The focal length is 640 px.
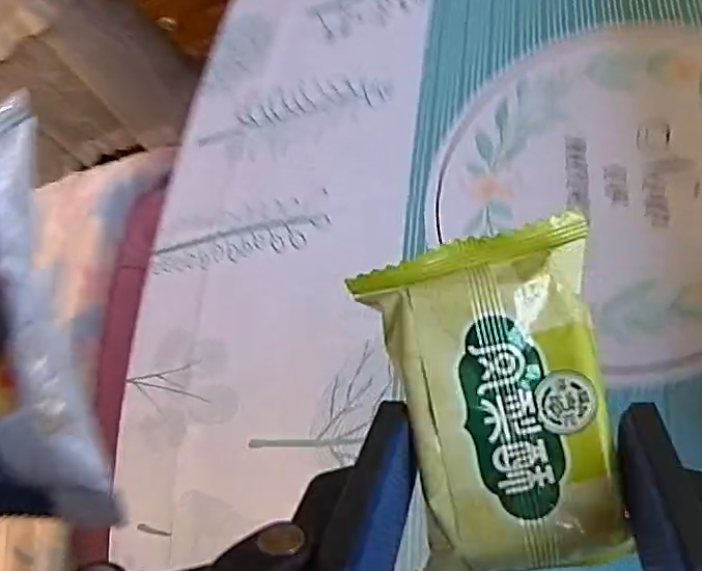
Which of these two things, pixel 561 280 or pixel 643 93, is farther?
pixel 643 93

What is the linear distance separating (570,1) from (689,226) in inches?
6.81

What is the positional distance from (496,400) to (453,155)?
24.8cm

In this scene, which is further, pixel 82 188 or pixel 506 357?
pixel 82 188

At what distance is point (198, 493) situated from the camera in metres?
0.35

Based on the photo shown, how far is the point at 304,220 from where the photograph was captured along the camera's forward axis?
384 mm

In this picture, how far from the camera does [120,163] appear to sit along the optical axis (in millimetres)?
727

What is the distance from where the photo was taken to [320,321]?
35.0 centimetres

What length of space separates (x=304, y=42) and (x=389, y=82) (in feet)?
0.34

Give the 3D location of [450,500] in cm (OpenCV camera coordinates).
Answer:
(1.8, 4.1, 11.6)

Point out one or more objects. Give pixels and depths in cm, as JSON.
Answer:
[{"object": "blue packet", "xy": [7, 307], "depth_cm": 10.5}, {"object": "green snack packet", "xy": [515, 401], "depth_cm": 11.6}]

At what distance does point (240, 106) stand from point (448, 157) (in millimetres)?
194

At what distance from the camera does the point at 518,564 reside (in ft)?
0.36

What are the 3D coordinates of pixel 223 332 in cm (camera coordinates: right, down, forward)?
(-7.9, 2.9, 38.6)

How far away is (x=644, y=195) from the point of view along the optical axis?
279 mm

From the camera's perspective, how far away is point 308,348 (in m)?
0.35

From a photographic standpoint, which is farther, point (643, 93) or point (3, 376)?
point (643, 93)

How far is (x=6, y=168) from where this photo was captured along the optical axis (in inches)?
4.15
